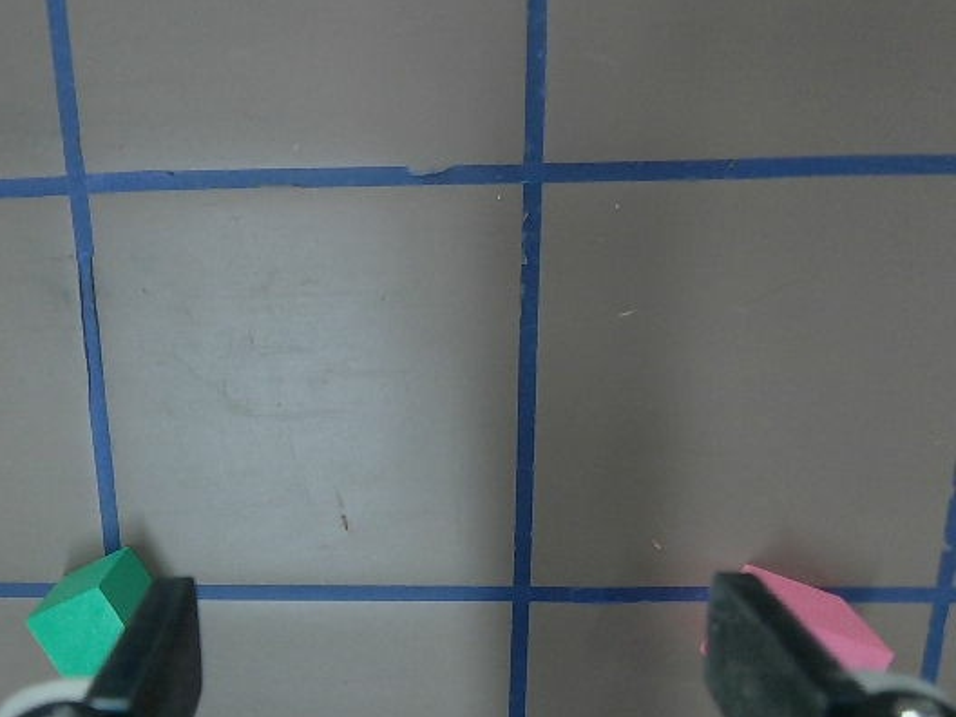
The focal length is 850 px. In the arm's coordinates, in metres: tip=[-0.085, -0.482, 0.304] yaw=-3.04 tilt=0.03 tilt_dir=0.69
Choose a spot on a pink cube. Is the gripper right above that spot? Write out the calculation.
Pink cube: at (824, 614)
Spot straight below the gripper: (440, 330)
Gap right in the picture ≈ 0.201 m
Gap up in the picture ≈ -0.147 m
Picture right, in the arm's axes = (cos(yaw), sin(yaw)) = (cos(-3.04), sin(-3.04)) = (-0.995, -0.101)
Picture up, in the arm's axes = (-sin(yaw), cos(yaw)) = (0.101, -0.995)
Move = gap right * picture right + gap up * picture up = 0.201 * (-0.995, -0.101) + (-0.147) * (0.101, -0.995) = (-0.215, 0.126) m
Goal = tip + move = (-0.085, -0.482) + (-0.215, 0.126) = (-0.300, -0.356) m
Distance to move = sqrt((-0.215)^2 + 0.126^2) = 0.249 m
Lined up (within 0.02 m)? 0.249 >= 0.02, so no
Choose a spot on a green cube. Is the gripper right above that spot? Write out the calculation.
Green cube: at (76, 623)
Spot straight below the gripper: (440, 330)
Gap right in the picture ≈ -0.194 m
Gap up in the picture ≈ -0.147 m
Picture right, in the arm's axes = (cos(yaw), sin(yaw)) = (cos(-3.04), sin(-3.04)) = (-0.995, -0.101)
Picture up, in the arm's axes = (-sin(yaw), cos(yaw)) = (0.101, -0.995)
Move = gap right * picture right + gap up * picture up = -0.194 * (-0.995, -0.101) + (-0.147) * (0.101, -0.995) = (0.178, 0.166) m
Goal = tip + move = (-0.085, -0.482) + (0.178, 0.166) = (0.093, -0.316) m
Distance to move = sqrt(0.178^2 + 0.166^2) = 0.243 m
Lined up (within 0.02 m)? 0.243 >= 0.02, so no
